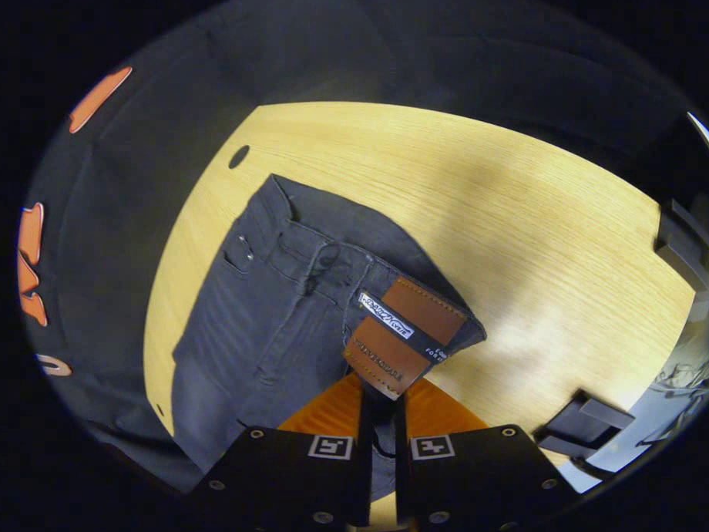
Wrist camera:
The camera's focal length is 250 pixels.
The depth offset of the surface at (x=555, y=255) relative to the surface at (x=404, y=431) is 5.0 centimeters.
The jeans seen at (x=285, y=308) and the surface at (x=579, y=244) sit about 23.6 centimeters from each other.
Between the surface at (x=216, y=252) and the surface at (x=579, y=244), the one that lies farther from the camera is the surface at (x=216, y=252).
Depth-wise, of the counter seen at (x=539, y=239) and the jeans seen at (x=285, y=308), the nearer is the counter.
From where the picture was taken, the surface at (x=484, y=399) is about 12.7 centimeters away.
In this image, the depth of the surface at (x=306, y=210) is roughly 22.7 centimeters.
The surface at (x=522, y=215) sits 14.2 centimeters from the camera.
As the crow flies, the counter seen at (x=539, y=239) to the surface at (x=522, y=215) is 2.3 centimeters.
